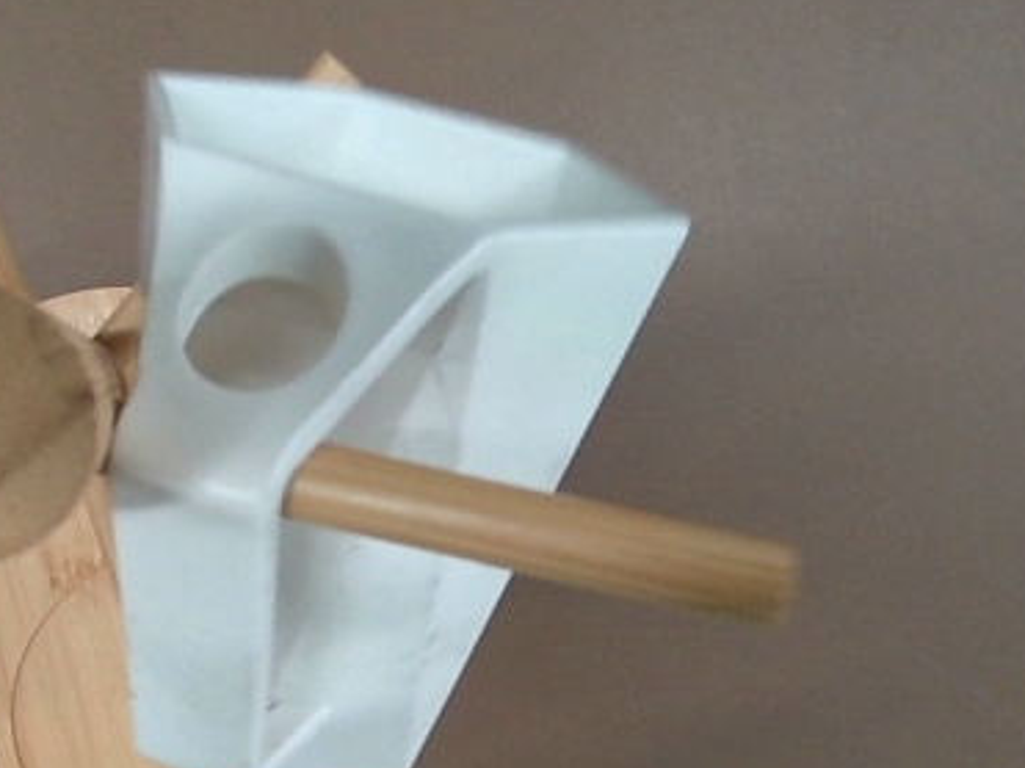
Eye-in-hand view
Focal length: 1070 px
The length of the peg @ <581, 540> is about 54 mm.
